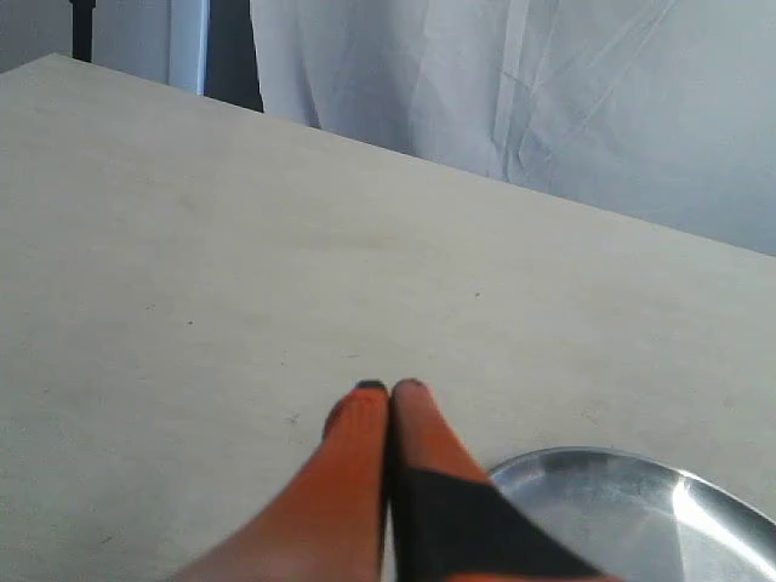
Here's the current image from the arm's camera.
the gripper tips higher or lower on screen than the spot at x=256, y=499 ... higher
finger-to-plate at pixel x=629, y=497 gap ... 26 cm
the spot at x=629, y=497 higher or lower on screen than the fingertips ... lower
